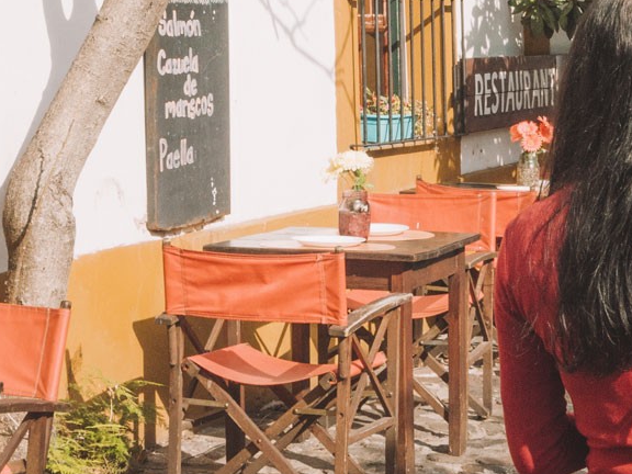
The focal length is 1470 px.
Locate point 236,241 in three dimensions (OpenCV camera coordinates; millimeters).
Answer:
(-347, 21, 6482)

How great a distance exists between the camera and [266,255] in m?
5.51

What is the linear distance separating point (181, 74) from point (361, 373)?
1751mm

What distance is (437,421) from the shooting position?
7.06m

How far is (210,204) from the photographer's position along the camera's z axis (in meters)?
7.01

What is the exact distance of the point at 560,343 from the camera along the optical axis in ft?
7.38

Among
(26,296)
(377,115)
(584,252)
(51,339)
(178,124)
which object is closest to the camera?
(584,252)

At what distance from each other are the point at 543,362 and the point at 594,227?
0.96 ft

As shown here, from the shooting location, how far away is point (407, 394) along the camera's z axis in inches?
228

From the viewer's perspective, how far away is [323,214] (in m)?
8.03

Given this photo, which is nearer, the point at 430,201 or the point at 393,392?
the point at 393,392

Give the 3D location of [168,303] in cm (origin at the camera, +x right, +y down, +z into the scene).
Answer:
(-56, 25, 561)

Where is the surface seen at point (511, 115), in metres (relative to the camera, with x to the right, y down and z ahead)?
(1.40, -0.87, 10.40)

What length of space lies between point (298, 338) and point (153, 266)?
0.75 metres

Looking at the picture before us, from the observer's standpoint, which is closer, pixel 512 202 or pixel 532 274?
pixel 532 274

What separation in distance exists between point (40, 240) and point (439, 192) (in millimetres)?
3221

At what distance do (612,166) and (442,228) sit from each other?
17.7ft

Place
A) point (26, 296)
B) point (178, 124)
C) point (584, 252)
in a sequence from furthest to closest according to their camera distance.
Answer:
point (178, 124), point (26, 296), point (584, 252)

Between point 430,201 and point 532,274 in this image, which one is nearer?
point 532,274

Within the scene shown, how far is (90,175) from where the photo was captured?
6.19 metres

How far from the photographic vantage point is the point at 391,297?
568 cm

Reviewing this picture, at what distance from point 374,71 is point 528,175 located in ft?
3.69

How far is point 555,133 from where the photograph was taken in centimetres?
231
